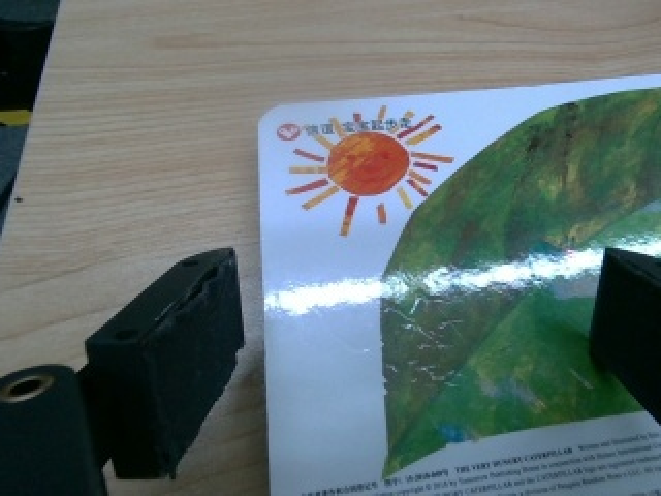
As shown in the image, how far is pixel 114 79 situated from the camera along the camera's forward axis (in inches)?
6.52

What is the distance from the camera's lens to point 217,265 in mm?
85

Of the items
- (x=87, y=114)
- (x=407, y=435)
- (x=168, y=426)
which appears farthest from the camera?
(x=87, y=114)

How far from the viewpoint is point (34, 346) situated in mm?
118

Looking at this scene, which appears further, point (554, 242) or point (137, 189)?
point (137, 189)

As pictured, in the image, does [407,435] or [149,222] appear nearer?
[407,435]

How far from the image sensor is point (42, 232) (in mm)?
135

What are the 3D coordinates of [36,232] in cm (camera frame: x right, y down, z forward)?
(-8.3, -0.4, 13.5)

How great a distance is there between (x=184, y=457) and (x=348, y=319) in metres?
0.047

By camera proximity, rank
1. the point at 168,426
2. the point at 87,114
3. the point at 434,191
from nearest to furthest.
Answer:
the point at 168,426
the point at 434,191
the point at 87,114

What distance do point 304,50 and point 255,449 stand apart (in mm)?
138

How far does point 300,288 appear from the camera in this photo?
0.363 feet

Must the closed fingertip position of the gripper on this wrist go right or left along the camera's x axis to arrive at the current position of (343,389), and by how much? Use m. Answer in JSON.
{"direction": "left", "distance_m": 0.017}

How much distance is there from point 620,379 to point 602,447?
15 mm

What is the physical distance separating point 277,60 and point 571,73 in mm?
110

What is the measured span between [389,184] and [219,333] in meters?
0.064

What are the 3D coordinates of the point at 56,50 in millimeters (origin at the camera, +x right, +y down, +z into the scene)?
(-100, -73, 175)

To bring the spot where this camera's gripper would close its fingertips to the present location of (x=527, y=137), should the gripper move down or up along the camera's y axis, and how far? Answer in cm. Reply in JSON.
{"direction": "up", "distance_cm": 4.0}

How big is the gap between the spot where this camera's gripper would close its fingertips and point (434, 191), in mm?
27

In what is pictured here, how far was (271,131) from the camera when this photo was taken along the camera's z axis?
0.448ft

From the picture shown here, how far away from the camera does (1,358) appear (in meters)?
0.117

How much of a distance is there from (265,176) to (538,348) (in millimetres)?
84

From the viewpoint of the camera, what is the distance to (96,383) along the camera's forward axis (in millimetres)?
65

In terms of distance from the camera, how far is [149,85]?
16.3cm

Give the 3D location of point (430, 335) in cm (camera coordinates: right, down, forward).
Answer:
(2.3, 2.0, 10.3)

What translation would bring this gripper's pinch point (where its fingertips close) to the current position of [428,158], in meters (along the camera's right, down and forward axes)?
(0.008, -0.033, 0.015)

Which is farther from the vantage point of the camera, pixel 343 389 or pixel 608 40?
pixel 608 40
